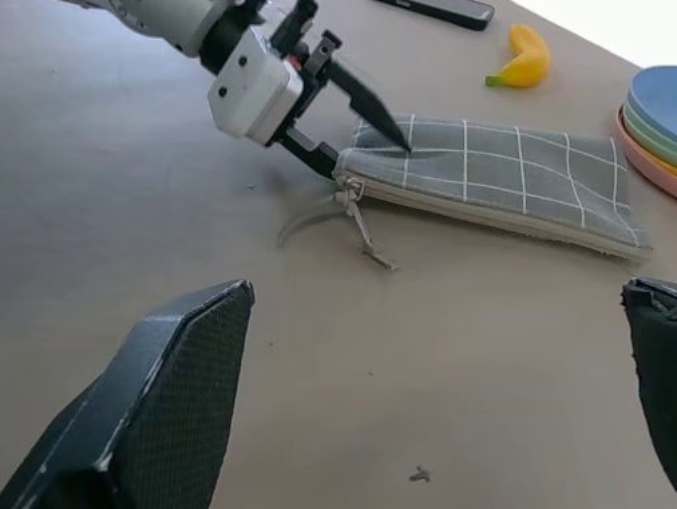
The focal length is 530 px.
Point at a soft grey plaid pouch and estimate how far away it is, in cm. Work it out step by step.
Pixel: (535, 184)
Edges: (353, 137), (630, 201)
Size in the image = sqrt((630 - 353)**2 + (201 - 137)**2) = 284 px
Actual size ~ 21.5 cm
Distance = focal length * actual size / size in the image = 530 * 21.5 / 284 = 40.1 cm
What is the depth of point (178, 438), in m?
0.07
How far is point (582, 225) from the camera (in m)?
0.35
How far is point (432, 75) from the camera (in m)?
0.54
